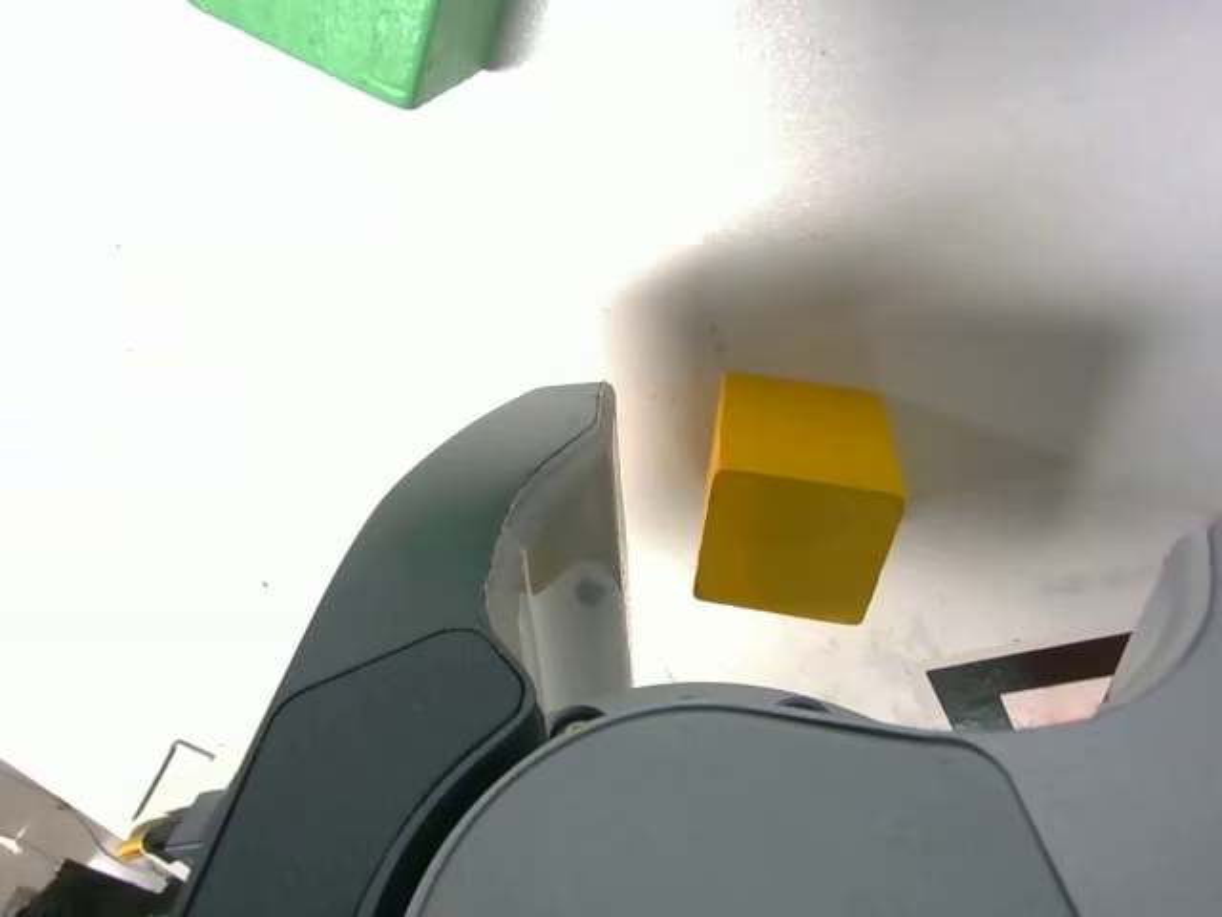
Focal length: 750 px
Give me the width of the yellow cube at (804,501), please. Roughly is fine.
around 40mm
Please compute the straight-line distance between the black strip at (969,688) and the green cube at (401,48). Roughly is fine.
around 236mm
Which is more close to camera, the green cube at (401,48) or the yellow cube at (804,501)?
the green cube
